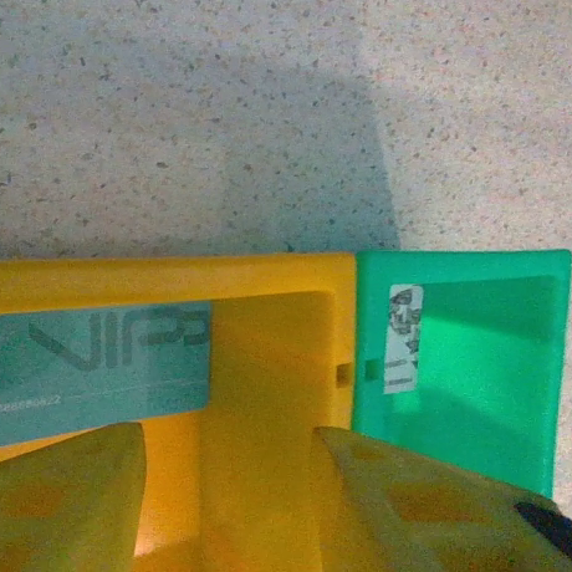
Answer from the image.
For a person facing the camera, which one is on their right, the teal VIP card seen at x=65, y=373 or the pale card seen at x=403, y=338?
the teal VIP card
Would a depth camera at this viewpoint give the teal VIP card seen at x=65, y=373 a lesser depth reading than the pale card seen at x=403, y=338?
yes
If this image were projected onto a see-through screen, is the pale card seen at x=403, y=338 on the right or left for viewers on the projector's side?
right
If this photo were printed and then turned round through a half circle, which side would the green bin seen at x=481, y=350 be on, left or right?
left
